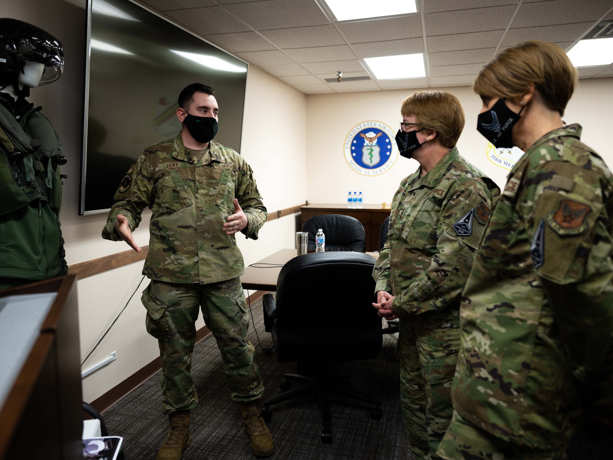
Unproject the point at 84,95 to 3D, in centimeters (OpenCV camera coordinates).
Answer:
(-106, -64, 199)

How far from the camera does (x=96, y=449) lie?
104cm

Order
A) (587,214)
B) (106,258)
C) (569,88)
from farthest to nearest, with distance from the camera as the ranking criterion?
(106,258) → (569,88) → (587,214)

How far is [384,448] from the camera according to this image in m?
2.00

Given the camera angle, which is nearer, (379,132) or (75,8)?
(75,8)

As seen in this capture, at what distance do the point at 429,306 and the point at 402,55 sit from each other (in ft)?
10.6

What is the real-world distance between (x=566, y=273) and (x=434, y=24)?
286 cm

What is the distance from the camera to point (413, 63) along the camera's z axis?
423 cm

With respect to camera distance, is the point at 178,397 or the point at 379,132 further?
the point at 379,132

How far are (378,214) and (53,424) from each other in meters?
4.86

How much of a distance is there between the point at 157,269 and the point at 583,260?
1.62m

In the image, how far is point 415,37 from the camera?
3381 mm

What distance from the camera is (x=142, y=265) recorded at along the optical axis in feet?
8.95

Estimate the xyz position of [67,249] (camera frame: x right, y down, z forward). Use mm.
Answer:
(-1203, 96, 2110)

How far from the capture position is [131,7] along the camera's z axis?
7.41 feet

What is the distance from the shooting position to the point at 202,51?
2989 millimetres

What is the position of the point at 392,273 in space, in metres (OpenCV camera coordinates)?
(0.32, 0.16, 1.57)

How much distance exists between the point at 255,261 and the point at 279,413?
2.25 metres

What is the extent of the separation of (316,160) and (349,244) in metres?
2.79

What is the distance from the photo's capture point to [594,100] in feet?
16.4

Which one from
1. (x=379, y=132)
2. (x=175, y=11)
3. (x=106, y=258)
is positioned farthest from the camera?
(x=379, y=132)

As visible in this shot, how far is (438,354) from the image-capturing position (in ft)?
4.58

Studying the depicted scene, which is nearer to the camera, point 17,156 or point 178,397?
point 17,156
